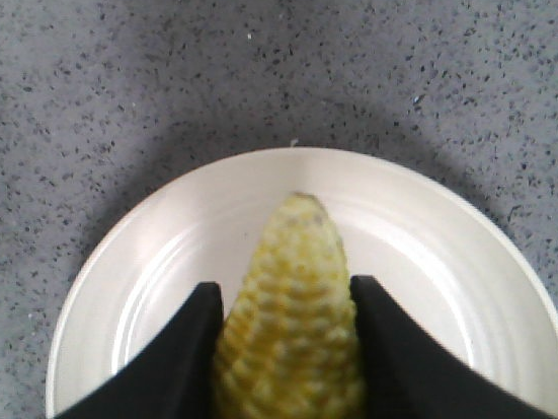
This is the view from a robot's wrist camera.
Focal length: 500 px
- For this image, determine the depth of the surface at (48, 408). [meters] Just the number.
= 0.203
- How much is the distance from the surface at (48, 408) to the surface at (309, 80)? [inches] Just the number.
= 6.5
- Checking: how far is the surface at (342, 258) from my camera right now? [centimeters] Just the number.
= 10.1
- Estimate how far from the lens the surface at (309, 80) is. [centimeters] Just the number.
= 20.3
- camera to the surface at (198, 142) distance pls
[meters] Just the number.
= 0.210
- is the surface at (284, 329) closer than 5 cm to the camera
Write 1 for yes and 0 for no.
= 0
